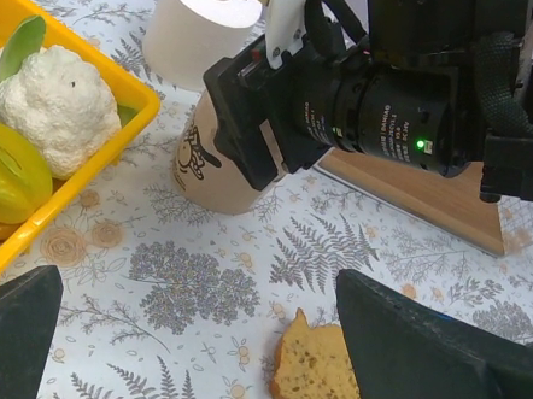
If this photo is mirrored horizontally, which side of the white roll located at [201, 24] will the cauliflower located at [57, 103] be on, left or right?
right
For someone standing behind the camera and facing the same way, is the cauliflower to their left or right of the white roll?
left
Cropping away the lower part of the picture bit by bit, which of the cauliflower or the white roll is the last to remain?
the white roll
